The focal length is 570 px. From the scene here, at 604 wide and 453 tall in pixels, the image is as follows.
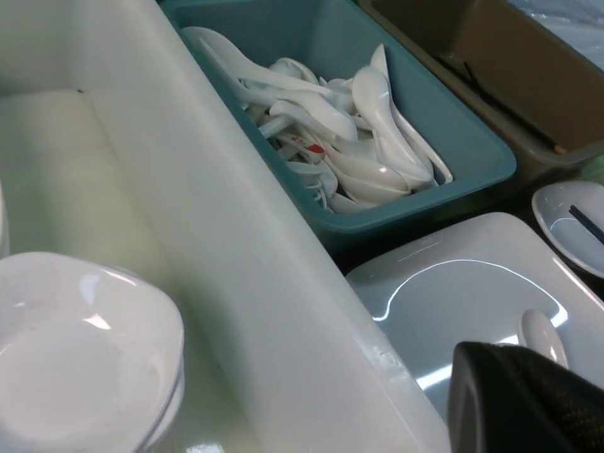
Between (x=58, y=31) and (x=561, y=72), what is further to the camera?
(x=561, y=72)

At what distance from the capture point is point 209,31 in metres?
0.551

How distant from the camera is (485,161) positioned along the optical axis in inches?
20.76

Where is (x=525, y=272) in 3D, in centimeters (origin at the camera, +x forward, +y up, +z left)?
(53.3, -4.3, -20.6)

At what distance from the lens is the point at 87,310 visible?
0.320 metres

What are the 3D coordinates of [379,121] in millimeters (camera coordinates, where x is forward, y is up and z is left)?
(544, 100, -74)

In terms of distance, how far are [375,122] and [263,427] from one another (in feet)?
1.004

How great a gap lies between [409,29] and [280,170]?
39.1 cm

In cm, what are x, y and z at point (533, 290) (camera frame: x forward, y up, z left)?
(52.1, -5.8, -20.9)

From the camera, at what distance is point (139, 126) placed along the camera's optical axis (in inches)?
17.60

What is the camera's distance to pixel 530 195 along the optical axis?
0.603 metres

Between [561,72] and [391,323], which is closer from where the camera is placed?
[391,323]

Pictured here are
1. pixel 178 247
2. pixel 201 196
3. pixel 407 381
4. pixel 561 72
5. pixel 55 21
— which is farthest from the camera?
pixel 561 72

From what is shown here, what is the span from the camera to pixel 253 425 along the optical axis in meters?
0.379

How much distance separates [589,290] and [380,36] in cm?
32.3

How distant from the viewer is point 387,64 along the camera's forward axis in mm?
597

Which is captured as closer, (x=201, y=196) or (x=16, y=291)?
(x=16, y=291)

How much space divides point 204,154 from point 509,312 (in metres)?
0.302

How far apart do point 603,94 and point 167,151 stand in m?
0.529

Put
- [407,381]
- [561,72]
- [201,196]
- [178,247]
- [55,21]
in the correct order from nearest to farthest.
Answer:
1. [407,381]
2. [201,196]
3. [178,247]
4. [55,21]
5. [561,72]

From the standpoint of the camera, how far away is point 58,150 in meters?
0.501

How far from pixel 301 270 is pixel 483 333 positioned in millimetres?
239

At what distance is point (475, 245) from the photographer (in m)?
0.532
